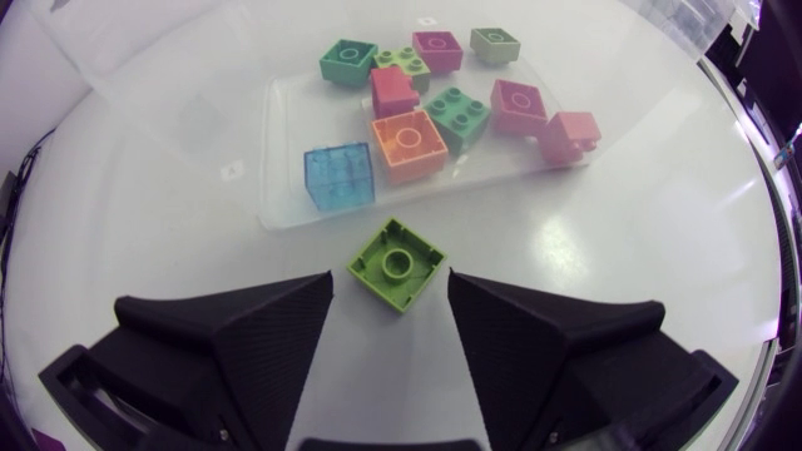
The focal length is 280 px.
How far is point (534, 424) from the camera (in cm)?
4.3
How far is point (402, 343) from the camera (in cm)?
12.3
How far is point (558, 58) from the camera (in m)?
0.23
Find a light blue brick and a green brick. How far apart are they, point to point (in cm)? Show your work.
Light blue brick: pixel (338, 169), depth: about 13.0 cm
Green brick: pixel (396, 262), depth: about 12.5 cm
Difference in the image plane: about 5.0 cm
Depth difference = 13.0 - 12.5 = 0.5 cm
Total distance = sqrt(difference in the image plane^2 + depth difference^2) = sqrt(5.0^2 + 0.5^2) = 5.0 cm
